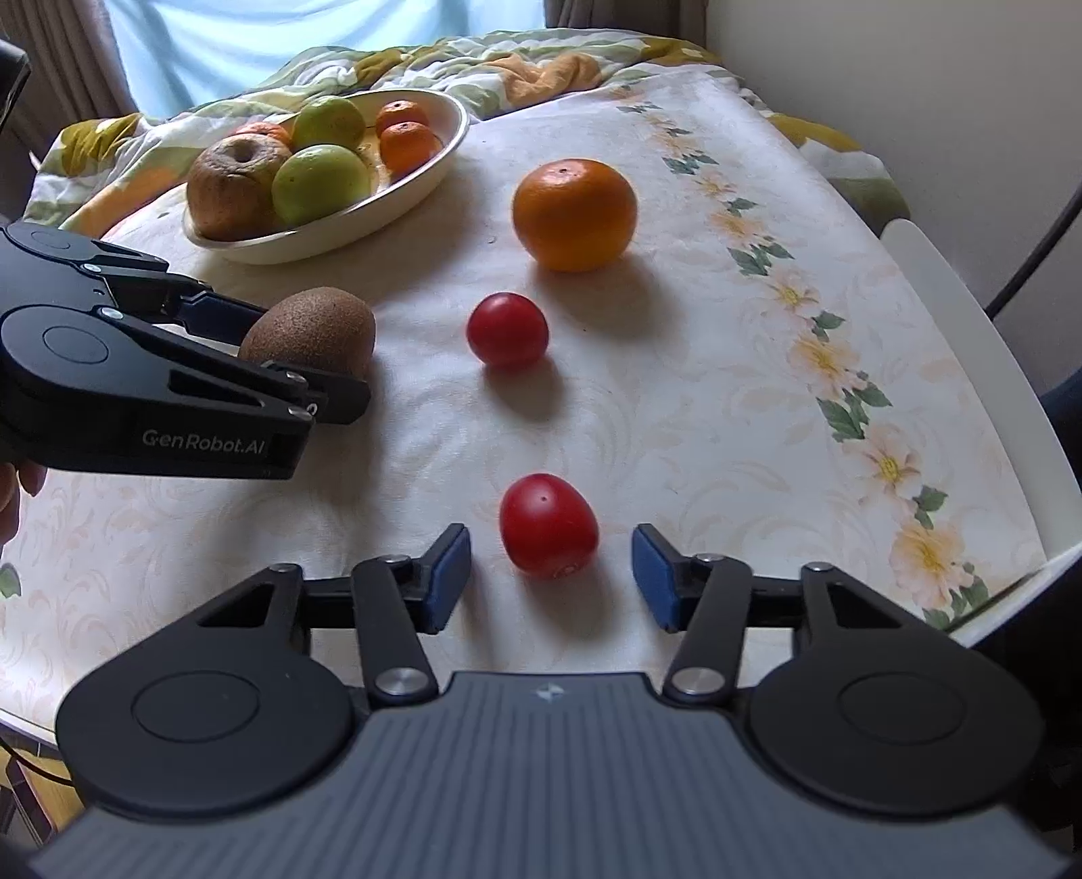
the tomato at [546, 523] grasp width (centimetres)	2.6
